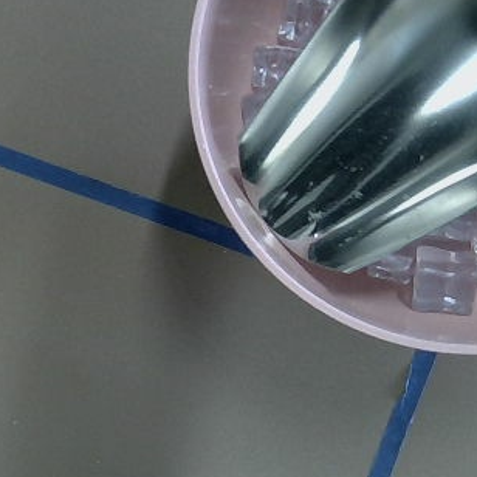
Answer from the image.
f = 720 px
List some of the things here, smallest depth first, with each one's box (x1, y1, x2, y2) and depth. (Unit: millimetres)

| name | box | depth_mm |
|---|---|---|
| clear ice cube | [242, 90, 271, 129] | 301 |
| clear ice cube | [365, 249, 415, 285] | 302 |
| clear ice cube | [431, 211, 477, 243] | 302 |
| clear ice cube | [410, 245, 477, 316] | 302 |
| clear ice cube | [251, 45, 299, 91] | 312 |

